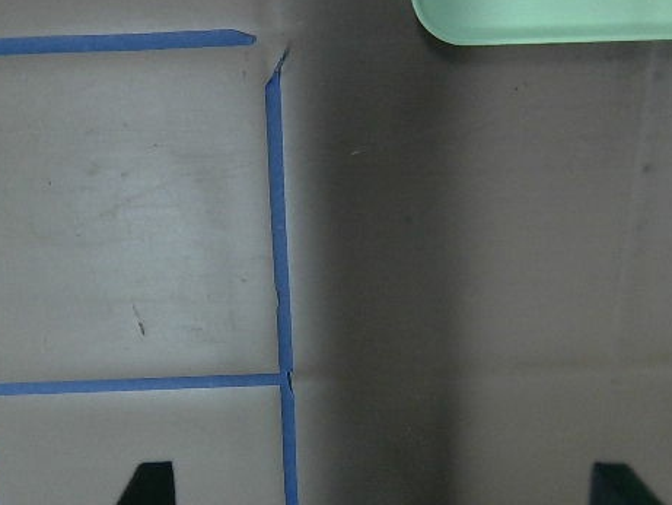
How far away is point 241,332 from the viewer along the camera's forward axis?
48.0cm

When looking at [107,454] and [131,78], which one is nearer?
[131,78]

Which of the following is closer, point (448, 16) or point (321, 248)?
point (448, 16)

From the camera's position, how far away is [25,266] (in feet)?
1.502

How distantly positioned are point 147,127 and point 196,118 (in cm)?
3.2

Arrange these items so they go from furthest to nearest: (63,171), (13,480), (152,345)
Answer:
(13,480) > (152,345) > (63,171)

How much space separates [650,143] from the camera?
0.449m

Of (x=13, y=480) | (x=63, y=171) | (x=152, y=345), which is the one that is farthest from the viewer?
(x=13, y=480)

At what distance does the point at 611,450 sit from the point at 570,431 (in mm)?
38

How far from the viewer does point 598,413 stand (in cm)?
51.1

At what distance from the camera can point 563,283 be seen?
1.565 feet

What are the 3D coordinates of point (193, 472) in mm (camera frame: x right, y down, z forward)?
(-110, 169, 515)

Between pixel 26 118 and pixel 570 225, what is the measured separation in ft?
1.200

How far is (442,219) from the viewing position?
1.509 ft

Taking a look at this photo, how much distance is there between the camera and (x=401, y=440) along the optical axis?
20.19 inches

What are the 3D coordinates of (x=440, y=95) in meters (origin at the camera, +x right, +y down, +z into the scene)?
(0.067, -0.100, 0.434)

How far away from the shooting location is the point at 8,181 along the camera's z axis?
0.439 m

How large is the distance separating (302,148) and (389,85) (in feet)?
0.225

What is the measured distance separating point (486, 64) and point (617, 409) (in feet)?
0.902

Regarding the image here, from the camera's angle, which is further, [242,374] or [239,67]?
[242,374]

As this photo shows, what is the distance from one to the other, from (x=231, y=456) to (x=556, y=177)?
1.020 ft

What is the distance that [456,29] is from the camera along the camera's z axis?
419 mm

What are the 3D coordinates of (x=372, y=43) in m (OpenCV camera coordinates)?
(0.023, -0.130, 0.422)
